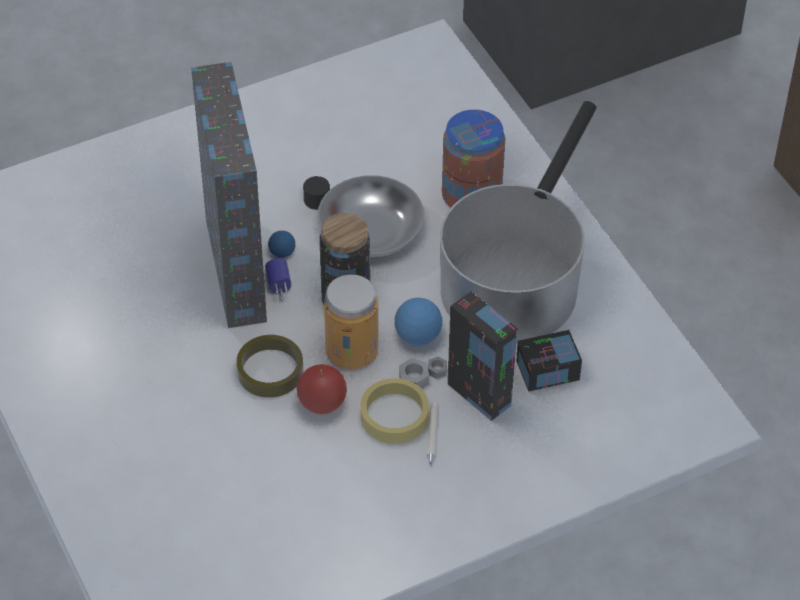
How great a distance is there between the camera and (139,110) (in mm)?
4447

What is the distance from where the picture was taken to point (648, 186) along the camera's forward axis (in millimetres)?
4313

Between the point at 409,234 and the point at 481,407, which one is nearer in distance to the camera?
the point at 481,407

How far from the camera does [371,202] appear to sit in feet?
10.108

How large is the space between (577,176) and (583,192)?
0.046m

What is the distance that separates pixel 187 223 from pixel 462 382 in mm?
506

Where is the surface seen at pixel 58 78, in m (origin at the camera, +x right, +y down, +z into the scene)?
(-0.733, -0.476, 4.508)

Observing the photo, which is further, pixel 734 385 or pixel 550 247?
pixel 734 385

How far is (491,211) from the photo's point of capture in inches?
117.81

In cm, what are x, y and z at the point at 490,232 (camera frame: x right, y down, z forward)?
(13.0, -9.7, 302.5)

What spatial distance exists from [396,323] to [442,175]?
0.927 feet

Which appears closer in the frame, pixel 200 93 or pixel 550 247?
pixel 200 93

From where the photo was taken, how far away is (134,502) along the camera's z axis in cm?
274.8

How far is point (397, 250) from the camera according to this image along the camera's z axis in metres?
2.990

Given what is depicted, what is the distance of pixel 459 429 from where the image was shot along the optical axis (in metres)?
2.827

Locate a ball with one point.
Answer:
(281, 244)

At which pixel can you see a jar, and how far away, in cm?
(351, 322), 280.7 cm

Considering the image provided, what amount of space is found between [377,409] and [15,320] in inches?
20.93

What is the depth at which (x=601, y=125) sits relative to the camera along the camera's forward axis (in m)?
4.425
